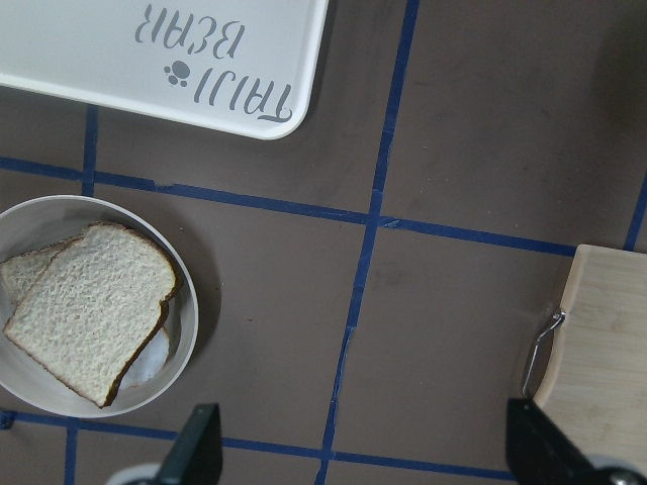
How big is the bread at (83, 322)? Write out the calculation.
Actual size ≈ 13.5 cm
Edge pixels: (52, 372), (141, 235)
Size in pixels = √((141 − 52)² + (372 − 235)²) = 163 px
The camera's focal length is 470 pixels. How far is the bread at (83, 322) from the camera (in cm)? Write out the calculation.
Depth = focal length × actual size / size in pixels = 470 × 13.5 / 163 = 38.9 cm
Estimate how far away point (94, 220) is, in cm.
40.9
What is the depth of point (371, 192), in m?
0.410
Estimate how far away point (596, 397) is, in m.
0.443
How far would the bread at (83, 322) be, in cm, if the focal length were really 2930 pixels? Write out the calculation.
Depth = focal length × actual size / size in pixels = 2930 × 13.5 / 163 = 242.7 cm
